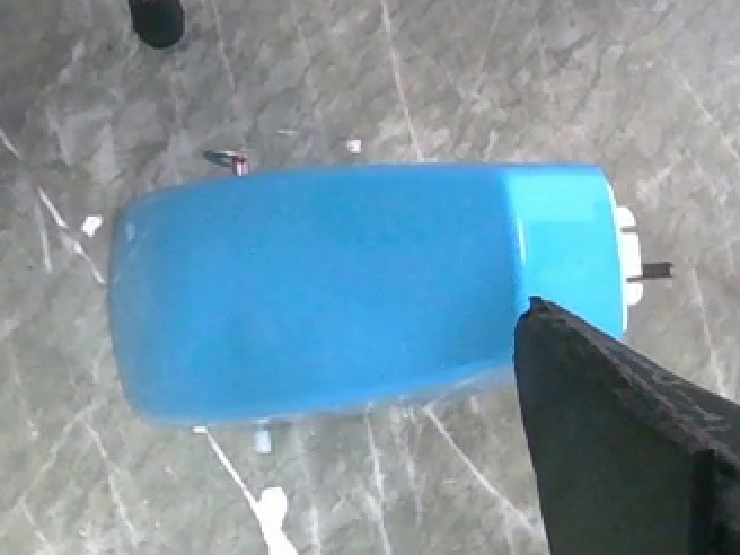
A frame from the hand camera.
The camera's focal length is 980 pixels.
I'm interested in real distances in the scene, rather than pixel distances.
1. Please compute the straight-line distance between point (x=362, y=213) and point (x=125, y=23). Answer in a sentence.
As the crow flies, point (x=362, y=213) to point (x=125, y=23) is 0.183 meters.
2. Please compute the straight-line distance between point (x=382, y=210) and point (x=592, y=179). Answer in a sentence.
As the crow flies, point (x=382, y=210) to point (x=592, y=179) is 0.046 meters.
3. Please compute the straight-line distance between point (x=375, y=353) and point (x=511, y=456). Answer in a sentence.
As the crow flies, point (x=375, y=353) to point (x=511, y=456) is 0.215 meters.
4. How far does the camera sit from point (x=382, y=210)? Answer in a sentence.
The camera depth at point (x=382, y=210) is 0.220 meters.
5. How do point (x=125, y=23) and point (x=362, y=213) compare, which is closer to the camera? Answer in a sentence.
Of point (x=125, y=23) and point (x=362, y=213), the lower depth value goes to point (x=362, y=213).
